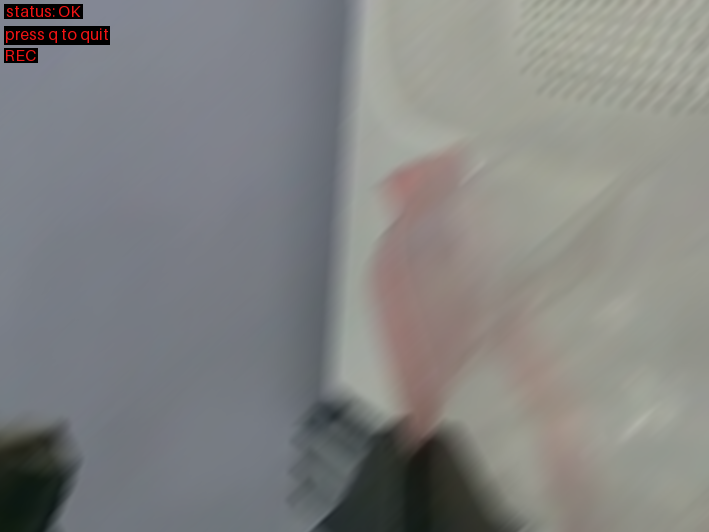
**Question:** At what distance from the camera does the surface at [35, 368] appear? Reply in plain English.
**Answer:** The picture puts the surface at [35, 368] at a depth of 29.8 in.

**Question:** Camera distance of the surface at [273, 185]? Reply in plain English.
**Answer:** The z-distance from the camera to the surface at [273, 185] is 32.2 in.

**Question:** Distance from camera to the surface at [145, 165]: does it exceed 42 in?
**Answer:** No.

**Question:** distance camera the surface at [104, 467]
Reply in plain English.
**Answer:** In camera coordinates, the surface at [104, 467] has a depth of 31.5 in.

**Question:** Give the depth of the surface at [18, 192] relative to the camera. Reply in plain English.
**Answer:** The picture puts the surface at [18, 192] at a depth of 28.5 in.

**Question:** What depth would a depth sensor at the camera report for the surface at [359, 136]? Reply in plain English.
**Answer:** The surface at [359, 136] has a depth from the camera of 30.8 in.

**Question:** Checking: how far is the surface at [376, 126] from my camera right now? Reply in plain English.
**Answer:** The surface at [376, 126] appears at a camera distance of 29.8 in.

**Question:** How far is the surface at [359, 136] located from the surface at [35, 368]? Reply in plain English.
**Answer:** The straight-line distance between the surface at [359, 136] and the surface at [35, 368] is 12.2 in.

